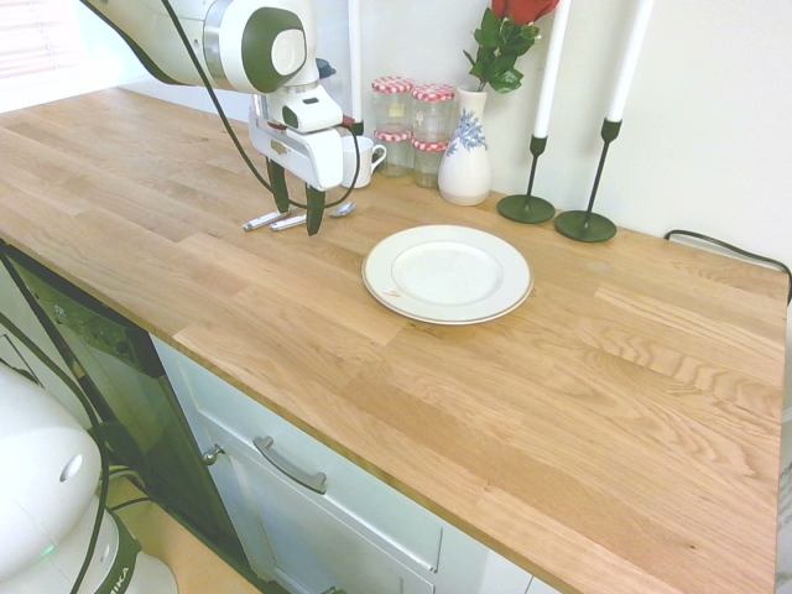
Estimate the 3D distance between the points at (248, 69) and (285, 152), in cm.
17.9
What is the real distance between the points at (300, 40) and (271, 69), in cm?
5.9
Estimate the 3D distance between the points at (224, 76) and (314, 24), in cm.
14.7
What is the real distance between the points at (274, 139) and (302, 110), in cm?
10.9
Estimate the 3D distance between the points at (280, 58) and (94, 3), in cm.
17.2
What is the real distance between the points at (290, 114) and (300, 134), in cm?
2.6
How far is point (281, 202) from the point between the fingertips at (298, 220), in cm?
4.4
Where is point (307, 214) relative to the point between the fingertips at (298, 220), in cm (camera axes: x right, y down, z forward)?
2.4, -0.1, -5.4
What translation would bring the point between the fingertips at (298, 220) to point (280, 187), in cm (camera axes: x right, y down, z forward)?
-2.8, -5.2, -0.7
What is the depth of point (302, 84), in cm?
61.5
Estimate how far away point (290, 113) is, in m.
0.60
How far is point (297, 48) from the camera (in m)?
0.55
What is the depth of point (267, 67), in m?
0.52
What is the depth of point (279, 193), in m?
0.77
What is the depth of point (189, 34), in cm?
50.5
